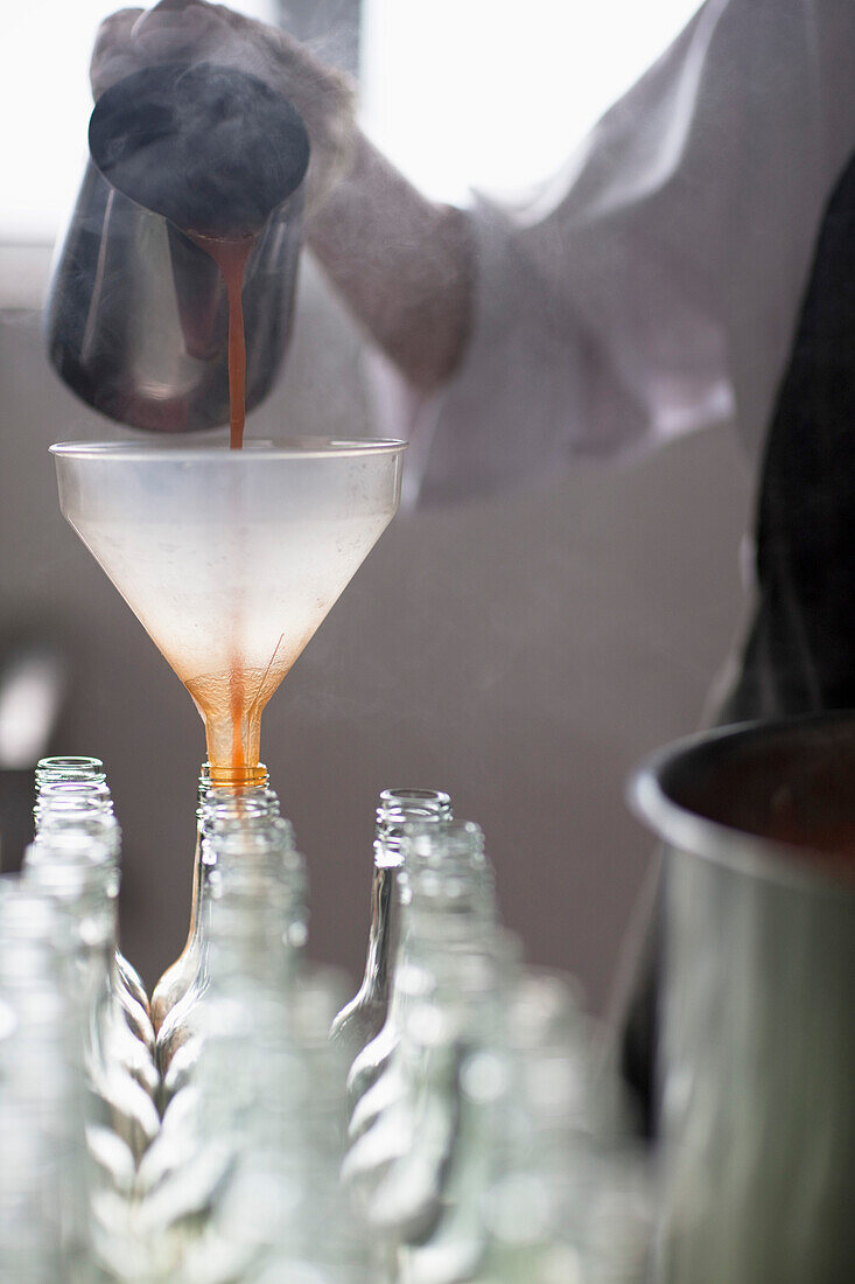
Relative to the camera, the metal pouring pot at column 168, row 280 sits at a depth of 865 millimeters.
The depth of point column 191, row 614 is 811 millimeters.
Between the funnel rim and point column 114, row 717, the lens is nearest to the funnel rim.
The frosted plastic funnel at column 231, row 557 lies at roughly 793 millimeters from the camera.
Point column 209, row 516 sits 787 millimeters from the camera.
The camera is separated from point column 12, row 392 by 923 millimeters.
